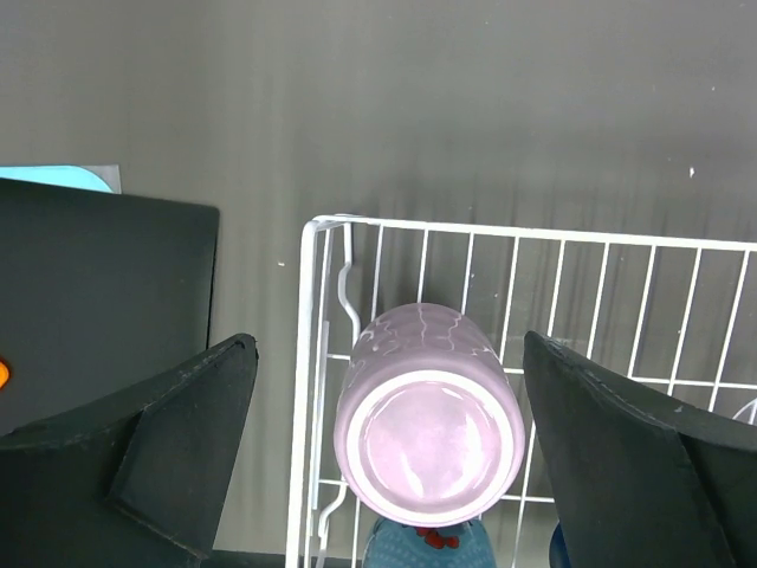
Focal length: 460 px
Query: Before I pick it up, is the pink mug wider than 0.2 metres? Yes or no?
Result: No.
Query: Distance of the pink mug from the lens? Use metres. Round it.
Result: 0.20 metres.
